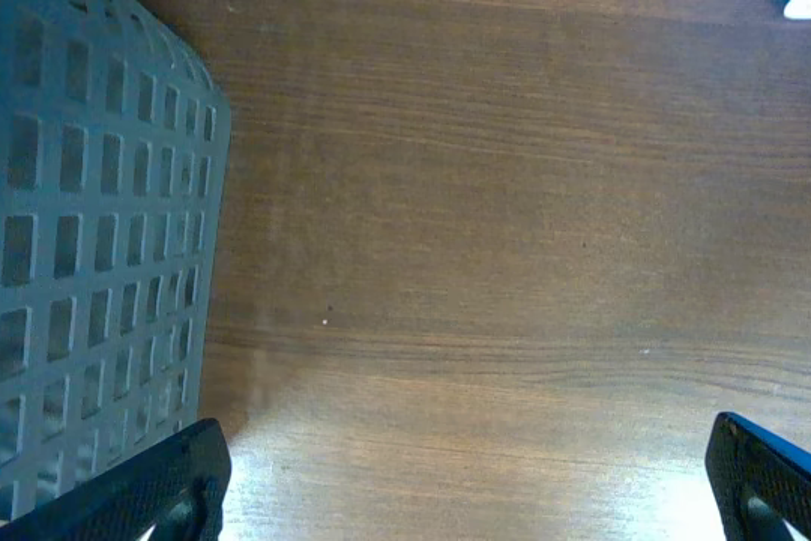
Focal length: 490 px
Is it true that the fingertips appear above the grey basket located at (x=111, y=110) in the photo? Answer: No.
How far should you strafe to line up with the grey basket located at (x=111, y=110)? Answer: 16.6 centimetres left, roughly.
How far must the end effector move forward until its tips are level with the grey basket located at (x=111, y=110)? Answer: 16.1 centimetres more.
